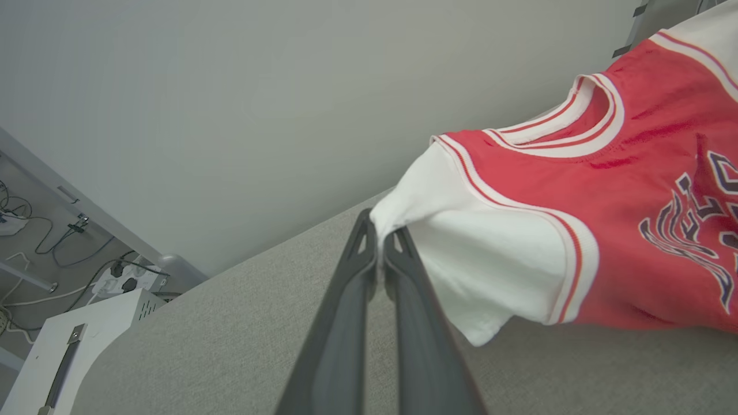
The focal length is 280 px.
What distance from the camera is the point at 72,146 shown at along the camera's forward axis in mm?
375

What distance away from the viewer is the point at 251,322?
29.4cm

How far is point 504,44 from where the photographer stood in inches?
20.94

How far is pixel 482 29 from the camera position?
1.622ft

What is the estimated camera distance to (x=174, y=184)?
46.9cm

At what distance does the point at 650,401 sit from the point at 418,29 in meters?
0.513

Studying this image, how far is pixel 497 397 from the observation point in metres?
0.207

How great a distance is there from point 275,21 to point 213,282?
0.360m

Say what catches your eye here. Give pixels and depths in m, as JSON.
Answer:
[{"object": "white cabinet", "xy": [87, 340], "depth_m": 0.541}]

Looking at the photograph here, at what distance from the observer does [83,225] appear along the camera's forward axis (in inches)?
44.05

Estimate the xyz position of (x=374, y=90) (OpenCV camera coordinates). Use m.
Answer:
(0.011, -0.190, 0.494)

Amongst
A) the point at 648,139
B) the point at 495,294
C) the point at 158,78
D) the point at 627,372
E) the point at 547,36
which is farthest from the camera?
the point at 547,36

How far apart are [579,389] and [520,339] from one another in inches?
1.92

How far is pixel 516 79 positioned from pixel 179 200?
0.710 m

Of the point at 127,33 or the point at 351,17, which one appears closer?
the point at 127,33

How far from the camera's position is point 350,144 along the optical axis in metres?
0.550

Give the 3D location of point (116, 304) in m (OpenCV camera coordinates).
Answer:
(-0.553, 0.235, 0.594)

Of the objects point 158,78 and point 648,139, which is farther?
point 158,78
